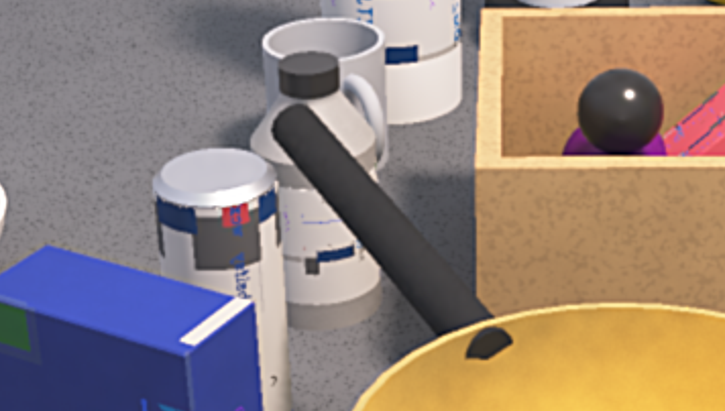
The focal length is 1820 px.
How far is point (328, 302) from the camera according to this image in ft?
2.976

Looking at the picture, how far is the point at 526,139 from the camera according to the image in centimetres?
99.7

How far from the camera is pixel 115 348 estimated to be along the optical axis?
0.590m

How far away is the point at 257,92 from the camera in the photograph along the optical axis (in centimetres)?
119.6

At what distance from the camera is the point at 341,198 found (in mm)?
757

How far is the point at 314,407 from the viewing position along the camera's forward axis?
850mm

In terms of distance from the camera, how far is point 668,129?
98.8 centimetres
